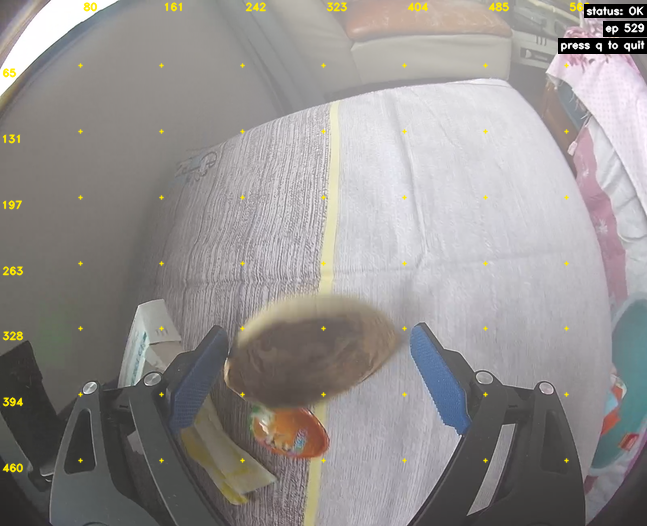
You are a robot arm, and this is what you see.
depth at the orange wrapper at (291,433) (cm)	15
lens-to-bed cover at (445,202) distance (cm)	18
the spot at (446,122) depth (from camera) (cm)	20
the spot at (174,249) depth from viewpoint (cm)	30
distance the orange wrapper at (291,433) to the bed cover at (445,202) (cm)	21
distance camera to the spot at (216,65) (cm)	57
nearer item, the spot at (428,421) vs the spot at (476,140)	spot at (428,421)
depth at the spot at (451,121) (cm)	20
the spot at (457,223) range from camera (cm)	17
